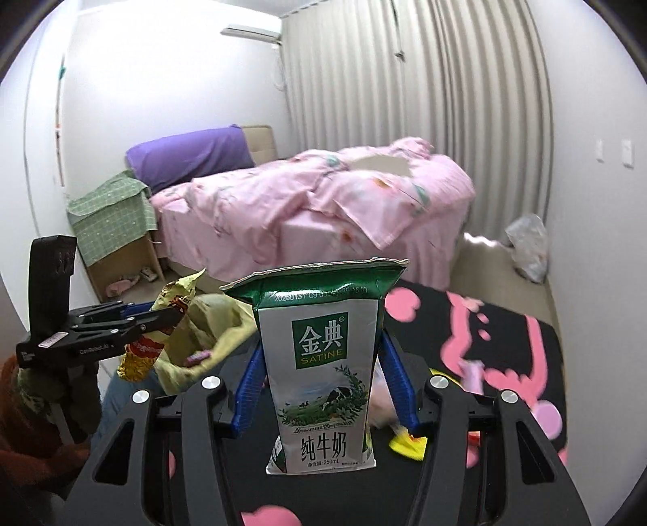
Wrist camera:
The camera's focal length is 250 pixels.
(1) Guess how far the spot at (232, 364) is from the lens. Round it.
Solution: About 0.09m
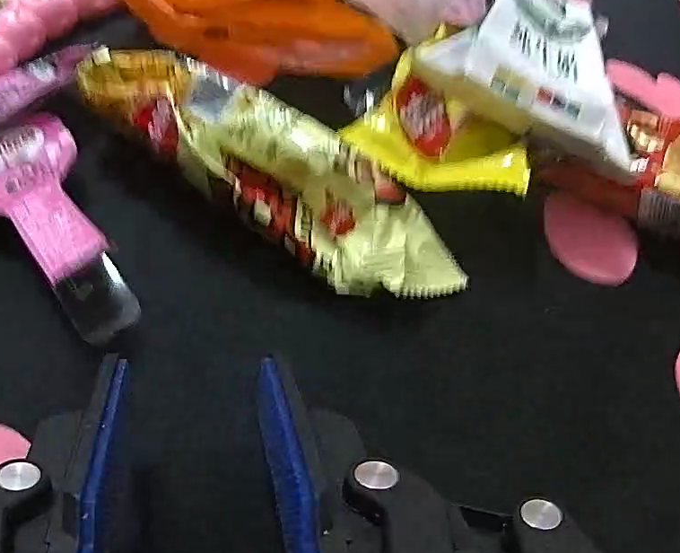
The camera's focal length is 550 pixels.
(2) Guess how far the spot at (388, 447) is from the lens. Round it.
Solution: About 0.14m
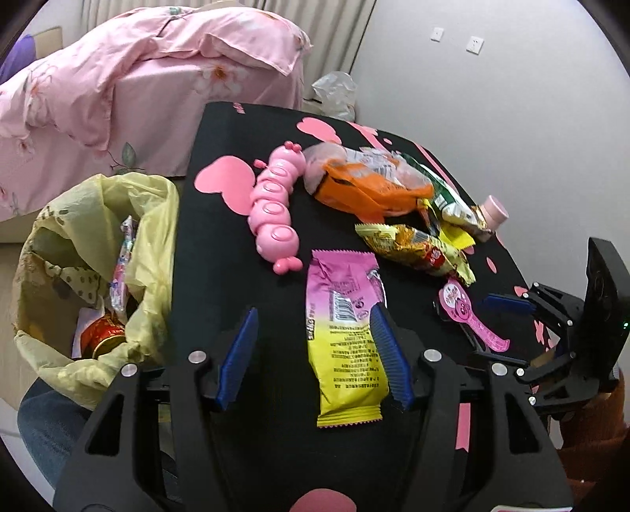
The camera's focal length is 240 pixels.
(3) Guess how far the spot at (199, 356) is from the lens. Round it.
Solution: About 0.07m
